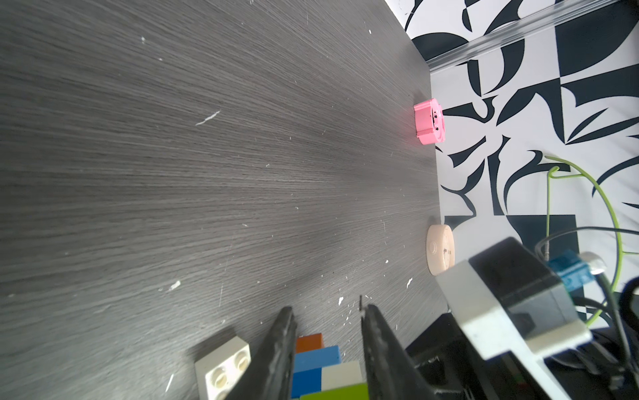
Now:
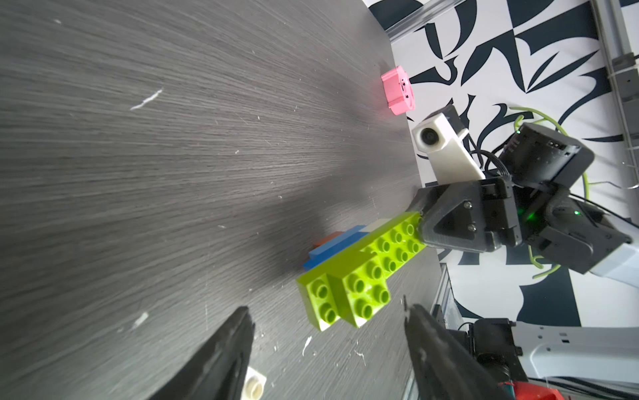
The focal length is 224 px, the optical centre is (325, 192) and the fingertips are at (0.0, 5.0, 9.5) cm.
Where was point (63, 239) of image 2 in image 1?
[137, 215]
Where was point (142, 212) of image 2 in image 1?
[190, 204]
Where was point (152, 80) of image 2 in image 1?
[214, 103]
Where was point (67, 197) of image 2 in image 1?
[144, 185]
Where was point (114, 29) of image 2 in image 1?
[194, 64]
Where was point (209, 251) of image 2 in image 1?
[232, 243]
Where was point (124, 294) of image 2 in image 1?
[167, 263]
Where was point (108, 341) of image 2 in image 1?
[151, 296]
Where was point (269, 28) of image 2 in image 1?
[313, 61]
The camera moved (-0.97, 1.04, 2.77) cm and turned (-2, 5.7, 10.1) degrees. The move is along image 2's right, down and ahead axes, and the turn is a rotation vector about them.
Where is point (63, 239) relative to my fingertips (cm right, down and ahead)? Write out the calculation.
Match in image 1: (137, 215)
Lens distortion: small
With the camera's turn undone = (137, 215) rotated by (2, -5.7, -10.1) degrees = (104, 246)
Disparity in x = 104 - 63 = 41 px
Pixels from centre = 104 - 325 = -221 px
Depth = (focal length * move right - pixels from centre * move ahead) / disparity = (224 * (-0.97) - (-221) * 2.77) / 41 = (-217.28 - (-612.17)) / 41 = 394.89 / 41 = 9.6 cm
Right of the camera = (x - centre x) * depth / focal length = (63 - 325) * 9.6 / 224 = -11.2 cm
Down from the camera = (y - centre y) * depth / focal length = (239 - 192) * 9.6 / 224 = 2.0 cm
From the fingertips = (right, down, depth) - fingertips = (-11.2, 2.0, 9.6) - (0.0, 5.0, 9.5) = (-11.2, -3.0, 0.1) cm
Between the fingers? no
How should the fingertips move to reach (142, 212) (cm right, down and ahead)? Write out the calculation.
Match in image 1: (190, 204)
Lens distortion: small
With the camera's turn undone = (190, 204) rotated by (2, -5.7, -10.1) degrees = (162, 224)
Disparity in x = 162 - 142 = 20 px
Pixels from centre = 162 - 325 = -163 px
Depth = (focal length * move right - pixels from centre * move ahead) / disparity = (224 * (-0.97) - (-163) * 2.77) / 20 = (-217.28 - (-451.51)) / 20 = 234.23 / 20 = 11.7 cm
Right of the camera = (x - centre x) * depth / focal length = (142 - 325) * 11.7 / 224 = -9.6 cm
Down from the camera = (y - centre y) * depth / focal length = (212 - 192) * 11.7 / 224 = 1.0 cm
From the fingertips = (right, down, depth) - fingertips = (-9.6, 1.0, 11.7) - (0.0, 5.0, 9.5) = (-9.6, -4.0, 2.2) cm
Between the fingers? no
